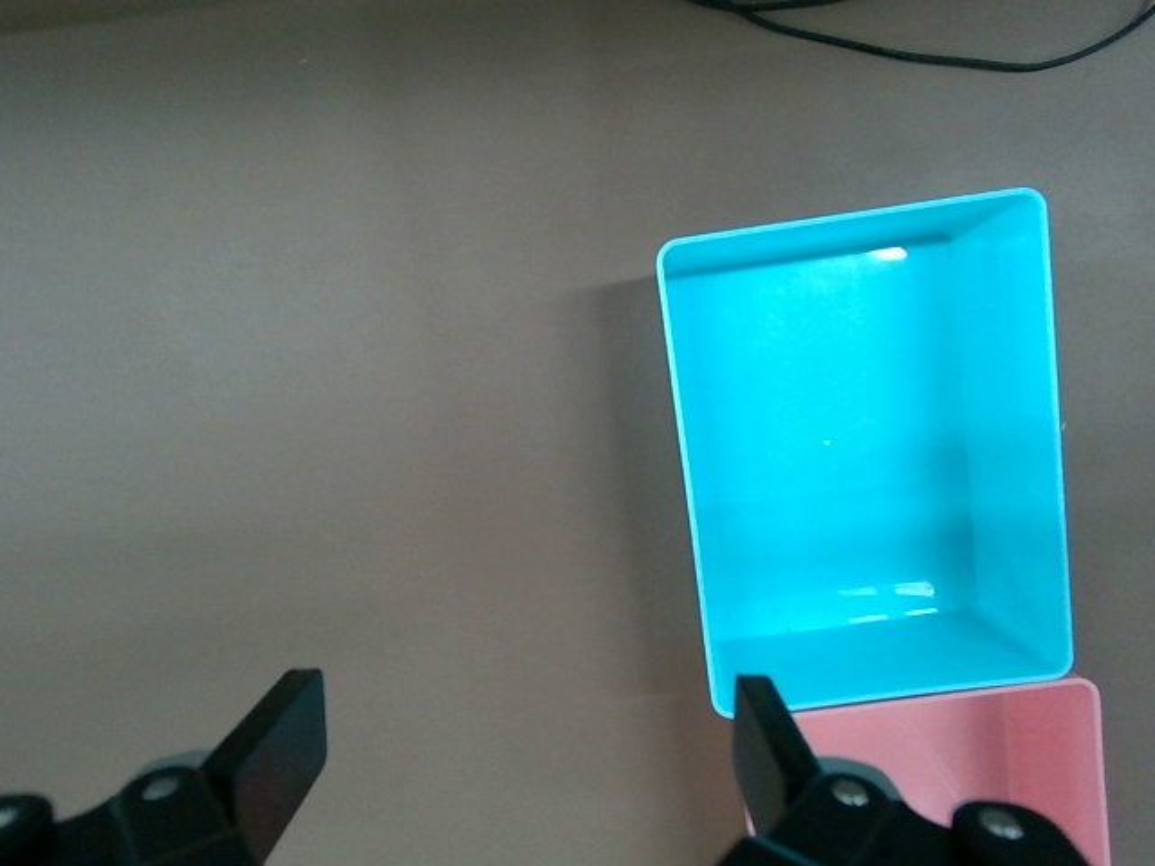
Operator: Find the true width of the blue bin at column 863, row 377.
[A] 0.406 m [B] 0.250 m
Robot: B
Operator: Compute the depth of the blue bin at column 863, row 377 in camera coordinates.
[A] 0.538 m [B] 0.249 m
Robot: A
